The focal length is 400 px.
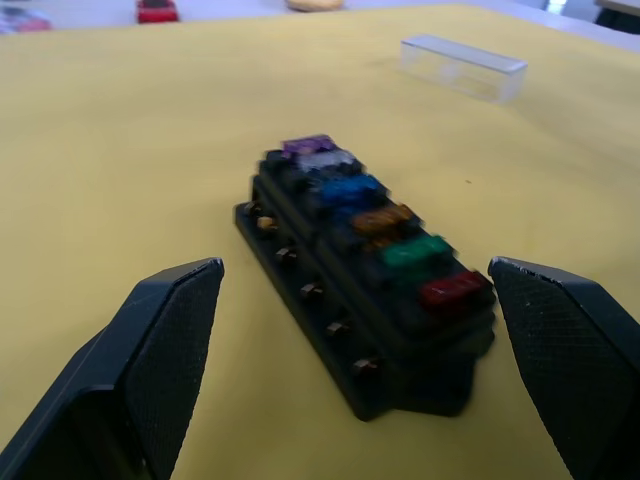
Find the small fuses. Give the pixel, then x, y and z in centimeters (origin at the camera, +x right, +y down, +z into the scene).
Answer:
[372,218], at (1.7, -0.7, 12.3)

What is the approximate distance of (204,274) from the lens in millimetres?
90

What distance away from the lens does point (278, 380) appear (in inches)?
4.60

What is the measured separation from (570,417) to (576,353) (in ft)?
0.039

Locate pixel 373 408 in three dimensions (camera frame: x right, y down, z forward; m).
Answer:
(0.015, 0.045, 0.105)

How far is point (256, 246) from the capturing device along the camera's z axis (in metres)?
0.151

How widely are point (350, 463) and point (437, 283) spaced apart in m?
0.051

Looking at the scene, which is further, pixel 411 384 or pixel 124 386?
pixel 411 384

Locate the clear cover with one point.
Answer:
(461,67)

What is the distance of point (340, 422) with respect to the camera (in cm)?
10.8

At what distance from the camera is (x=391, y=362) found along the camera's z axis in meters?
0.103

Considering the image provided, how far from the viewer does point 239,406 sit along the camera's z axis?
0.108m

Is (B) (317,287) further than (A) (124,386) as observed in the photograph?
Yes

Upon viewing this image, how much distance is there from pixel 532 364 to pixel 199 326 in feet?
0.236

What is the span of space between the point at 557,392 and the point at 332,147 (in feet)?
0.379

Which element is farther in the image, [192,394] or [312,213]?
[312,213]

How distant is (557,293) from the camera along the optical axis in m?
0.075

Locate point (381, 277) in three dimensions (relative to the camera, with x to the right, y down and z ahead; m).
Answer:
(0.017, 0.010, 0.107)

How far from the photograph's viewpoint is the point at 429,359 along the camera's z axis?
0.103 meters
